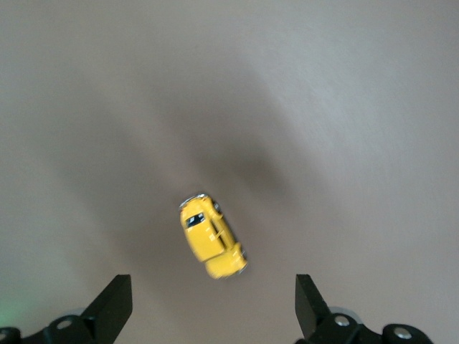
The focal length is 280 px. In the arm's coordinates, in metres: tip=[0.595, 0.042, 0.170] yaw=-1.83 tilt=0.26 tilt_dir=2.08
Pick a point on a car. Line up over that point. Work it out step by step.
Car: pixel (212, 241)
Spot straight below the gripper: (251, 187)
Gap right in the picture ≈ -0.039 m
Gap up in the picture ≈ -0.054 m
Picture right, in the arm's axes = (cos(yaw), sin(yaw)) = (cos(-1.83), sin(-1.83)) = (-0.256, -0.967)
Picture up, in the arm's axes = (-sin(yaw), cos(yaw)) = (0.967, -0.256)
Move = gap right · picture right + gap up · picture up = -0.039 · (-0.256, -0.967) + (-0.054) · (0.967, -0.256) = (-0.042, 0.052) m
New position = tip + move = (0.595, 0.042) + (-0.042, 0.052) = (0.553, 0.094) m
Length of the move = √((-0.042)² + 0.052²) = 0.067 m
Lined up to begin with (within 0.02 m)? 0.067 ≥ 0.02, so no
